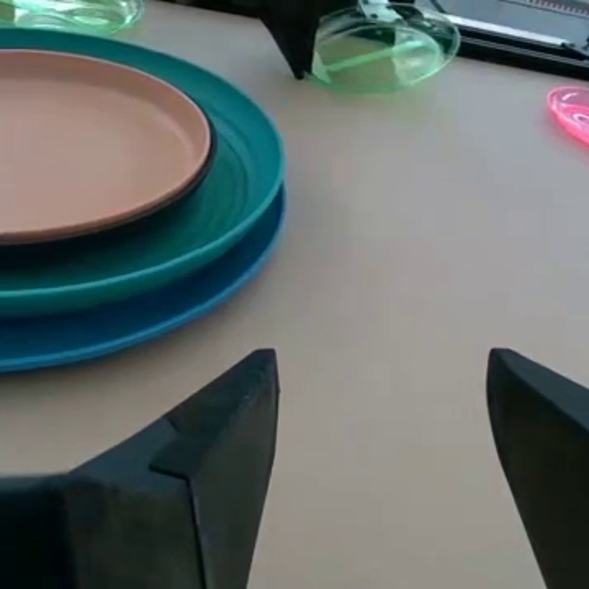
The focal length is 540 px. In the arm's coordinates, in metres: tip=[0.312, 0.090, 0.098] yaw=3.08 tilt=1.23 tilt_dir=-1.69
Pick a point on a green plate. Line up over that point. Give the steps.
Green plate: pixel (33, 275)
Spot straight below the gripper: below the picture
Gap right in the picture ≈ -0.126 m
Gap up in the picture ≈ 0.102 m
Picture right, in the arm's axes = (cos(yaw), sin(yaw)) = (cos(3.08), sin(3.08)) = (-0.998, 0.062)
Picture up, in the arm's axes = (-sin(yaw), cos(yaw)) = (-0.062, -0.998)
Move = gap right × picture right + gap up × picture up = -0.126 × (-0.998, 0.062) + 0.102 × (-0.062, -0.998) = (0.119, -0.110) m
Target = tip + move = (0.312, 0.090) + (0.119, -0.110) = (0.431, -0.020) m
Length of the move = √(0.119² + (-0.110)²) = 0.162 m
Lined up to begin with (within 0.02 m)? 0.162 ≥ 0.02, so no
